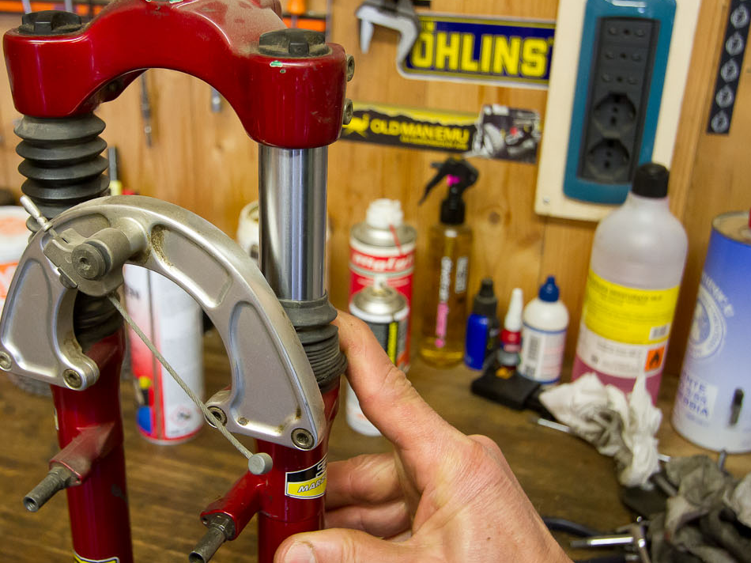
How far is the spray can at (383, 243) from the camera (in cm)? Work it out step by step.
Edges: (395, 199), (391, 287)
True span: about 10.0 cm
Span in the image = sqrt((395 - 391)^2 + (287 - 199)^2) = 88 px
Focal length: about 830 px
Distance from the camera = focal length * true span / span in the image = 830 * 10.0 / 88 = 94.3 cm
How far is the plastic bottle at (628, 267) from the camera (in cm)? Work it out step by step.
Edges: (658, 163), (612, 384)
True span: about 24.3 cm
Span in the image = sqrt((658 - 612)^2 + (384 - 163)^2) = 226 px
Distance from the camera = focal length * true span / span in the image = 830 * 24.3 / 226 = 89.2 cm
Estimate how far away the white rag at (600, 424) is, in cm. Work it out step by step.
Edges: (547, 387), (646, 487)
True span: about 14.9 cm
Span in the image = sqrt((646 - 547)^2 + (487 - 387)^2) = 141 px
Distance from the camera = focal length * true span / span in the image = 830 * 14.9 / 141 = 87.7 cm
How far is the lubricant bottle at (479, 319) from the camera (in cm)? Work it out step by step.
Edges: (487, 278), (478, 370)
True span: about 11.3 cm
Span in the image = sqrt((487 - 478)^2 + (370 - 278)^2) = 92 px
Distance from the camera = focal length * true span / span in the image = 830 * 11.3 / 92 = 101.9 cm
